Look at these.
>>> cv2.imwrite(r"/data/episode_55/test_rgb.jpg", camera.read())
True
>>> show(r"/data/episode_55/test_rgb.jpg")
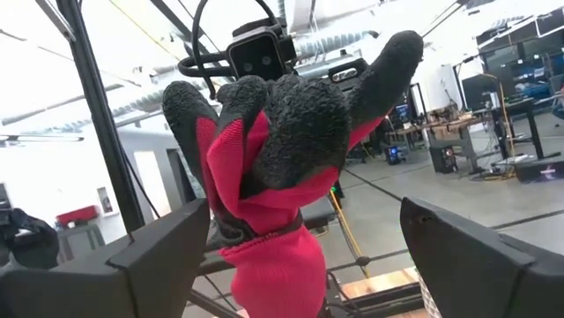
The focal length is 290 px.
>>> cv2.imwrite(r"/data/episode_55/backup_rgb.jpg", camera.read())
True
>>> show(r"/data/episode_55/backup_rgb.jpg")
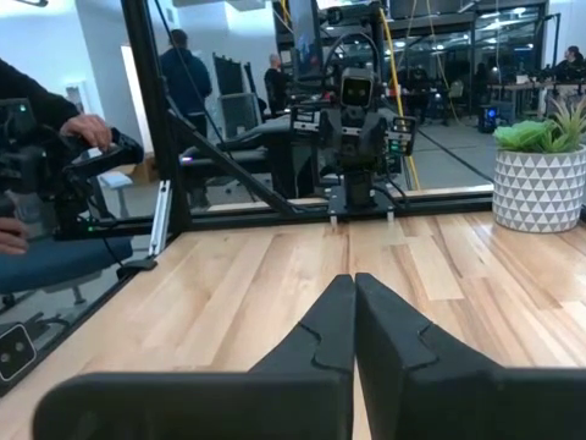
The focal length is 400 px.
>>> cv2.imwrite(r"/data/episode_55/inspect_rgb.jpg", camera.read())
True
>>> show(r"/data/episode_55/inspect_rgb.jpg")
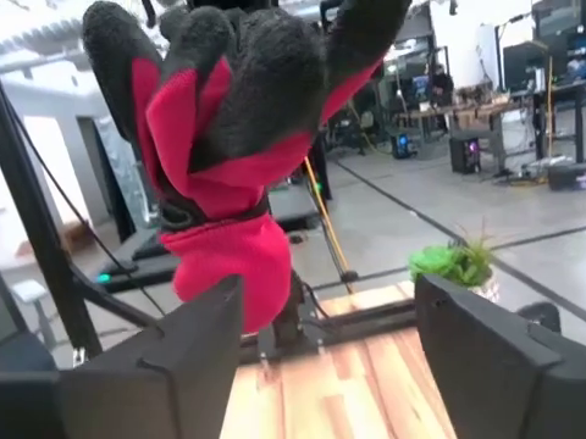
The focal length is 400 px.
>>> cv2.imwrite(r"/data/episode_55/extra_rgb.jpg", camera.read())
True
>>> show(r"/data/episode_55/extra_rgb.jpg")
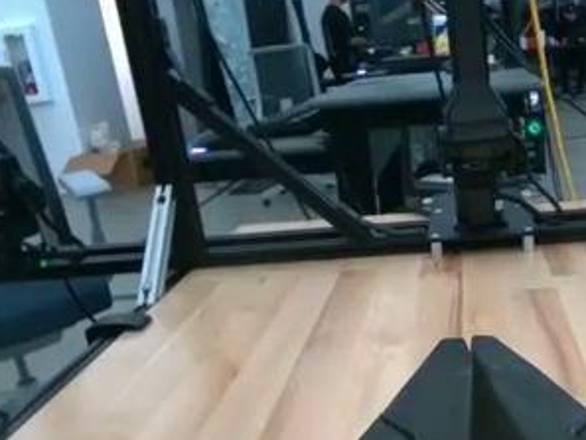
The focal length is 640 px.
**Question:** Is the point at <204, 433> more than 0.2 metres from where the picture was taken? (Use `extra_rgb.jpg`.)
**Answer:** Yes

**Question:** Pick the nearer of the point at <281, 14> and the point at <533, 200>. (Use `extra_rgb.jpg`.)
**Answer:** The point at <533, 200>

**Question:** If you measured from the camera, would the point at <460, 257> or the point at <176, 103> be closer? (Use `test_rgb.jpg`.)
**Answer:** The point at <460, 257>

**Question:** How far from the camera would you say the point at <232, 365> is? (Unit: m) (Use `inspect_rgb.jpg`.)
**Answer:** 0.09 metres

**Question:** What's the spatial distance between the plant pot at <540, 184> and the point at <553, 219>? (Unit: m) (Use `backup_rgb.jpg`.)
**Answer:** 0.06 metres

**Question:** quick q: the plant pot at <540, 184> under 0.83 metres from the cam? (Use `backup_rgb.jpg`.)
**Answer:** Yes

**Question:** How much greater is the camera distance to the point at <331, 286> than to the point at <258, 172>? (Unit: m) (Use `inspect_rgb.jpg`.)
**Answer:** 2.81 metres

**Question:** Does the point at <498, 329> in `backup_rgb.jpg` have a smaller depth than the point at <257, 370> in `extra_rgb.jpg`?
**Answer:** Yes

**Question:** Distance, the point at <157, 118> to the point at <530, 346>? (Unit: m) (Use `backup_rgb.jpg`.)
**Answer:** 0.69 metres

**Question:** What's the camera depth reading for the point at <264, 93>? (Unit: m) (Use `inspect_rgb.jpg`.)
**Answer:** 0.12 metres

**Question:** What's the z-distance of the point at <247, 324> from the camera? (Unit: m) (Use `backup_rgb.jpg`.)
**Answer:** 0.46 metres

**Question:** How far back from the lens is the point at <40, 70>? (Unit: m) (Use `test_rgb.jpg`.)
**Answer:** 3.75 metres

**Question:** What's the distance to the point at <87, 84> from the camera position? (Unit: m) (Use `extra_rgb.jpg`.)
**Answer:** 6.00 metres

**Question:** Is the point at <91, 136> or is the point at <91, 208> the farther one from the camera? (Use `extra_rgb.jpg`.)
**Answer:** The point at <91, 136>

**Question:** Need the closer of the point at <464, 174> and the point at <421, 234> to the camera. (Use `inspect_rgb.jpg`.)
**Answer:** The point at <421, 234>

